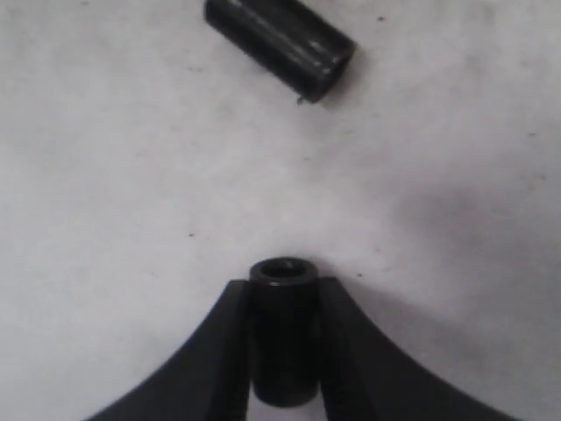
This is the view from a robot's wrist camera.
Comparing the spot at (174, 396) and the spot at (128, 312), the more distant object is the spot at (128, 312).
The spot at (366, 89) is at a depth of 0.107 metres.
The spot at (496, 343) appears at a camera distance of 0.112 metres.
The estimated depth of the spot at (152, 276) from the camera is 0.128 metres.
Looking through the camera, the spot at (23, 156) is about 0.129 metres away.
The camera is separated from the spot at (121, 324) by 0.133 metres.
